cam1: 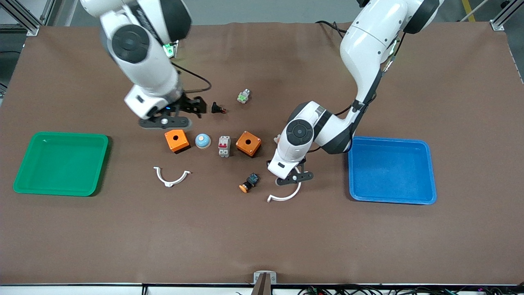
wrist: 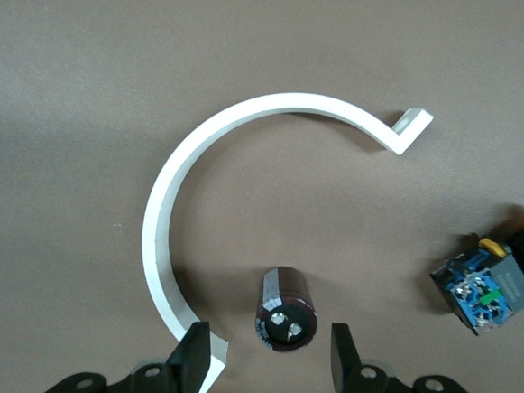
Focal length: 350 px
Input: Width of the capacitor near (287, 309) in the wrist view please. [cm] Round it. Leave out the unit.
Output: 3
